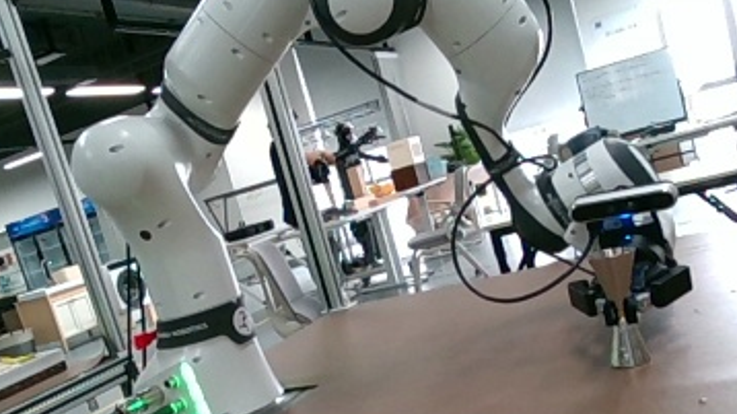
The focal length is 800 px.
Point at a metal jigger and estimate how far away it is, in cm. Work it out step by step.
Position in the image: (612, 266)
Edge pixels: (610, 250), (629, 368)
Size in the image = sqrt((629 - 610)^2 + (368 - 250)^2) = 120 px
Physical size ≈ 12.1 cm
Depth = focal length * physical size / size in the image = 800 * 12.1 / 120 = 80.7 cm
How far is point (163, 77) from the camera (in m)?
0.943
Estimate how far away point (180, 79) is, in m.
0.918
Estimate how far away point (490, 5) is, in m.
0.867
